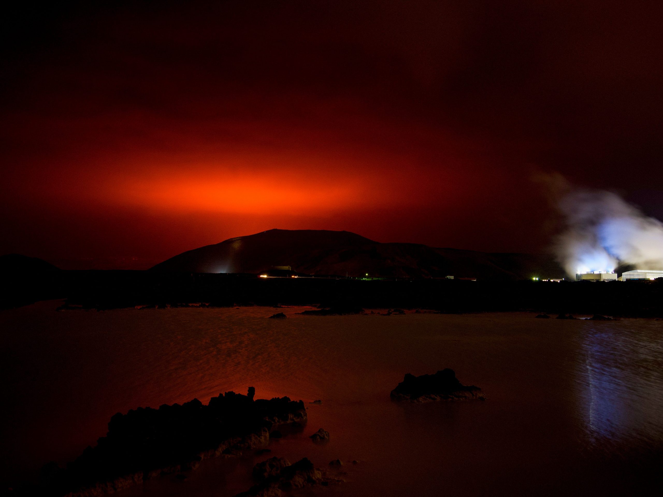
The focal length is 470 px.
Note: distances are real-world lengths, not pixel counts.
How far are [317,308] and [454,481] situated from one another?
2431 cm

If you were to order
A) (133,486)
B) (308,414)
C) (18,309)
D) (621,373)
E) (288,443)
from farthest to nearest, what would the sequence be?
(18,309)
(621,373)
(308,414)
(288,443)
(133,486)

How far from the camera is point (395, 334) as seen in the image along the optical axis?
16.9 metres

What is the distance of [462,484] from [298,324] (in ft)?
48.1

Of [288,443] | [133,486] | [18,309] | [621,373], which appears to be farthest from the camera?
[18,309]

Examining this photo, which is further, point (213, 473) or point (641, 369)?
point (641, 369)

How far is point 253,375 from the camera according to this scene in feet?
34.0

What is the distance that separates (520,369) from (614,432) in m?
4.25

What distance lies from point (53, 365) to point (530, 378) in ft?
36.8

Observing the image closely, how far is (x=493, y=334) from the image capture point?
687 inches

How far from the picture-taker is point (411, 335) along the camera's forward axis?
54.4 feet

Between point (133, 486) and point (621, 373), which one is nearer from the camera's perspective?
point (133, 486)

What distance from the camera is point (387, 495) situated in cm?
514

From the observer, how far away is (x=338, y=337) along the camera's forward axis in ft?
51.9

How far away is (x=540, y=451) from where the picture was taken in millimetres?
6363

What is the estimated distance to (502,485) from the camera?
5410 mm

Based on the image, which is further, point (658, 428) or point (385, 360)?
point (385, 360)

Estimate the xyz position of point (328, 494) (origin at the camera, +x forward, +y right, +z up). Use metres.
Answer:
(5.06, -0.03, -2.66)

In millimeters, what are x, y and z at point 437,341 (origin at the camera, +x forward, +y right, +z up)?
(15422, 3502, -3059)

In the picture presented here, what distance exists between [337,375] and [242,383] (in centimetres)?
213

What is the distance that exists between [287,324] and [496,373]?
10520 mm

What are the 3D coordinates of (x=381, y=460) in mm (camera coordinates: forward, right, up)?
(6016, 637, -2724)

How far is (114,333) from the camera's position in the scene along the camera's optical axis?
55.3 ft
